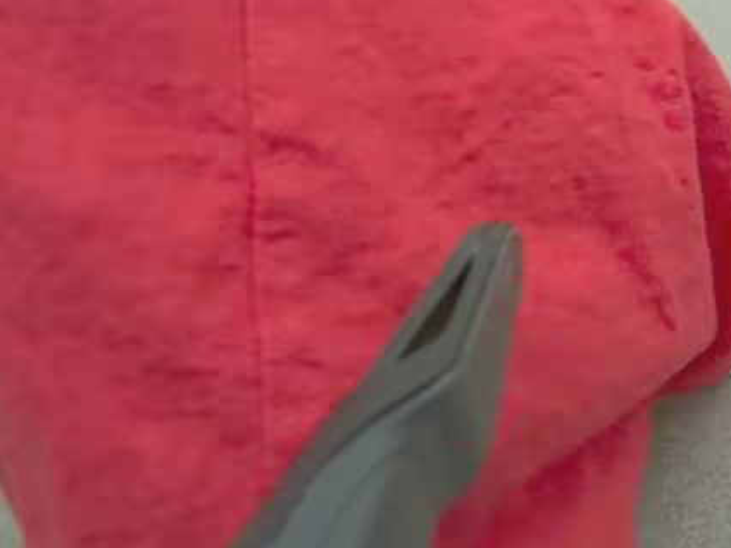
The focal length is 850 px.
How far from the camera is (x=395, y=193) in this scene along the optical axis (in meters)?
0.148

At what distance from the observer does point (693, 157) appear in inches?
7.00

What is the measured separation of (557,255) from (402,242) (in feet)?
0.110

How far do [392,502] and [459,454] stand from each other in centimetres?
1.3

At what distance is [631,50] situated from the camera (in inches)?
6.62

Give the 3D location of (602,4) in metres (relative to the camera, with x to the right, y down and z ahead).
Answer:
(0.046, -0.055, 0.166)

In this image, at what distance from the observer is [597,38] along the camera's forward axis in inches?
6.42

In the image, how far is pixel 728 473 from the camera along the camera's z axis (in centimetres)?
21.5

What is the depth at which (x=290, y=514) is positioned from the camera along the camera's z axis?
7.6cm

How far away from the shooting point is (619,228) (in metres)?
0.167

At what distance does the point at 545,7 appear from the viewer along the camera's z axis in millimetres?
160

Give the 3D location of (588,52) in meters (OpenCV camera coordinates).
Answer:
(0.042, -0.043, 0.161)

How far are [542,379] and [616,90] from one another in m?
0.059

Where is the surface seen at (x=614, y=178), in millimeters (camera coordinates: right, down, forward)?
(48, -18, 164)

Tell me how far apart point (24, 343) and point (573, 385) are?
0.087 metres

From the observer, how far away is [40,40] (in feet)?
0.440
